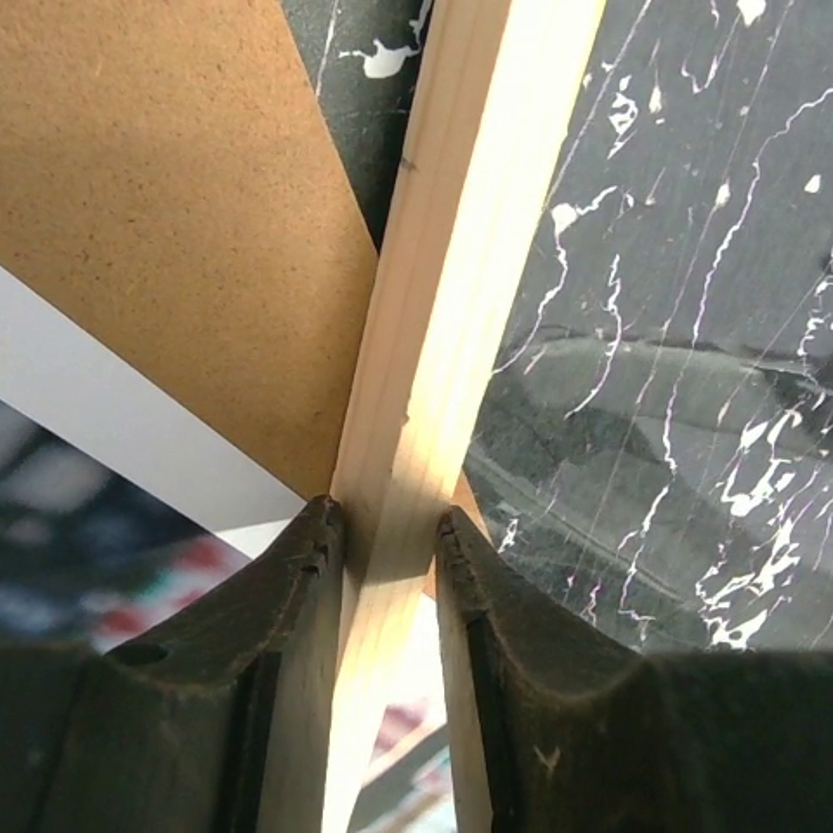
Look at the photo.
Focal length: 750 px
In the pointing direction, the distance still to close between the jaws and the brown backing board at column 98, row 131 is 1 cm.
To be in line with the brown backing board at column 98, row 131, the fingertips should slide 4 cm left.
